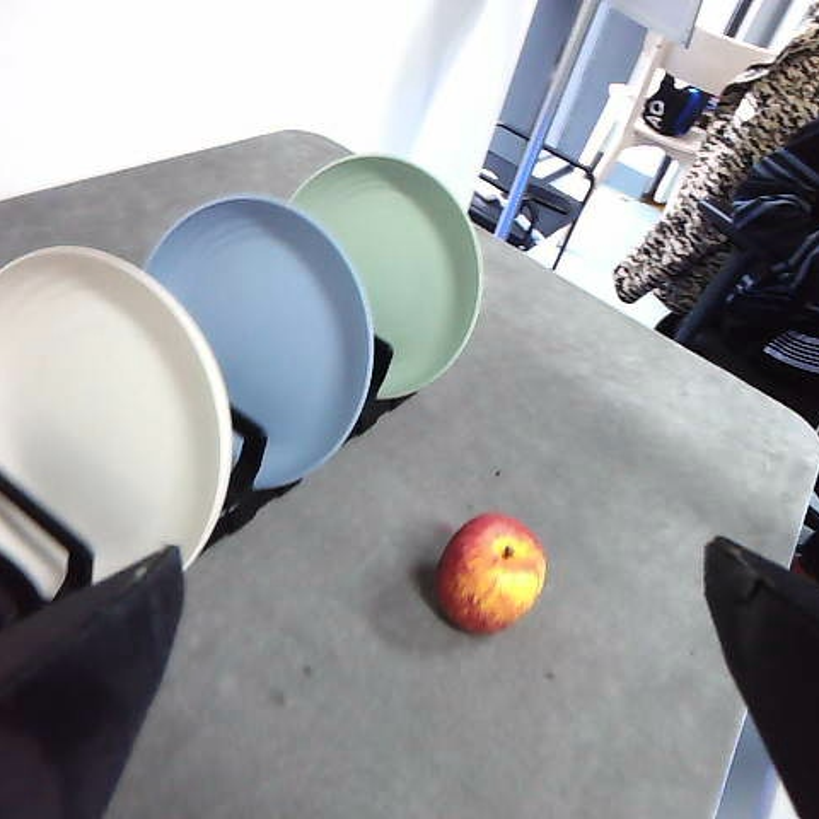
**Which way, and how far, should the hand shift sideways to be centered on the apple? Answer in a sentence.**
The arm's lateral step to align the jaws with the apple is 30 mm to the right.

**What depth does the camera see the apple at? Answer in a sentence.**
In camera coordinates, the apple has a depth of 508 mm.

